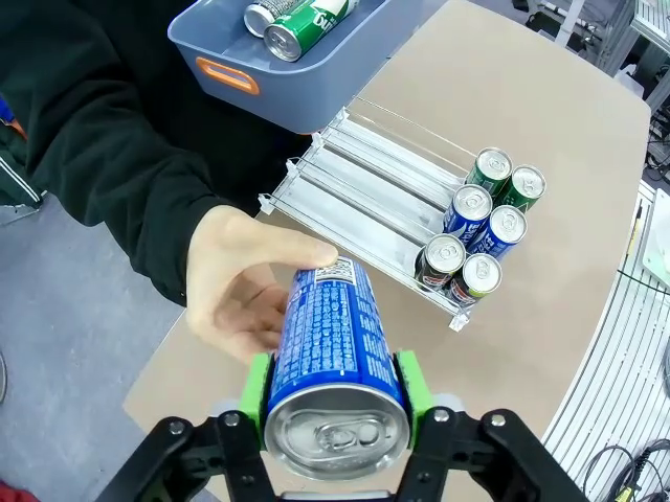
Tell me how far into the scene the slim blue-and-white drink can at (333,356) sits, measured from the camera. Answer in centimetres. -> 11.8 cm
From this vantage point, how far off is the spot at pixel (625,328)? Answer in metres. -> 0.638 m
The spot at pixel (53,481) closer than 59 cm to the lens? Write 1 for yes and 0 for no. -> 0
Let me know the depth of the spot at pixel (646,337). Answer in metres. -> 0.625 m
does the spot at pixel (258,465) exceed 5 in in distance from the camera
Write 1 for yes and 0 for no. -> 0
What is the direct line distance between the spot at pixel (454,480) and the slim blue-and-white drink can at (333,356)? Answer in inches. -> 19.9 in
